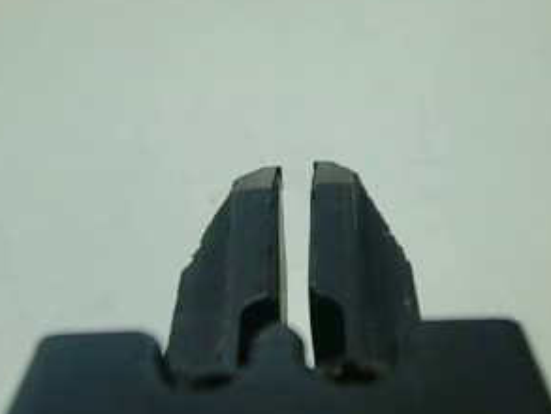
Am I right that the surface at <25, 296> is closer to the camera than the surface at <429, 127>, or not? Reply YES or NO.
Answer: YES.
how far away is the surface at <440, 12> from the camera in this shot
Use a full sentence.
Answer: The z-distance from the camera to the surface at <440, 12> is 0.394 metres.
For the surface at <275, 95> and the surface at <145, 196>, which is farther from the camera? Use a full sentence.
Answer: Ranking the surface at <275, 95> and the surface at <145, 196> by depth, the farther comes out as the surface at <275, 95>.
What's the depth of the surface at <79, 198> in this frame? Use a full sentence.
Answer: The camera sees the surface at <79, 198> at a depth of 0.261 metres.
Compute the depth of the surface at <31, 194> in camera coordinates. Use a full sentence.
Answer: The surface at <31, 194> appears at a camera distance of 0.267 metres.
